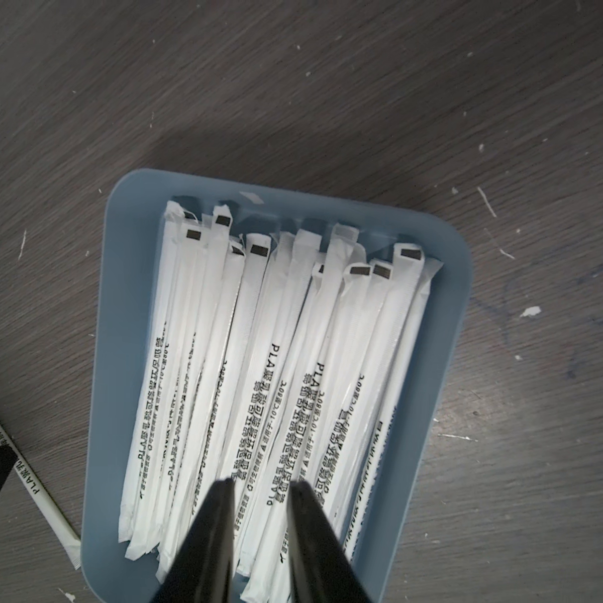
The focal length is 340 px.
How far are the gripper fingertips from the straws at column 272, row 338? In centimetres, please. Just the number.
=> 11.1
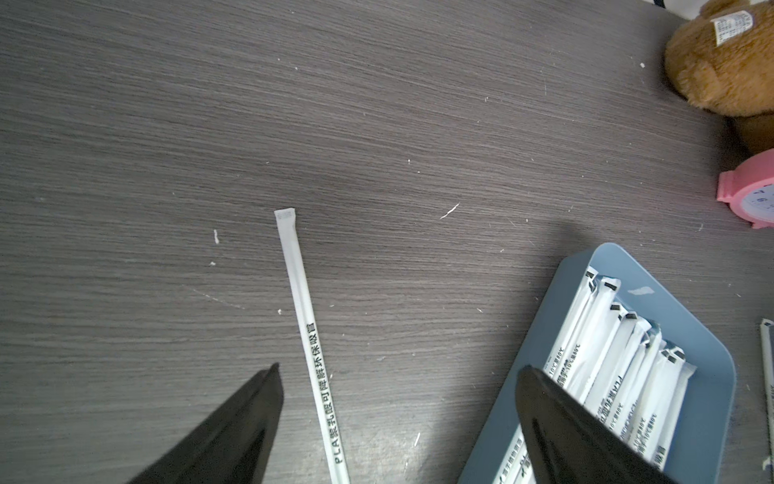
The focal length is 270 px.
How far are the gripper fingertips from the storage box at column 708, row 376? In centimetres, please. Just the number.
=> 35.5
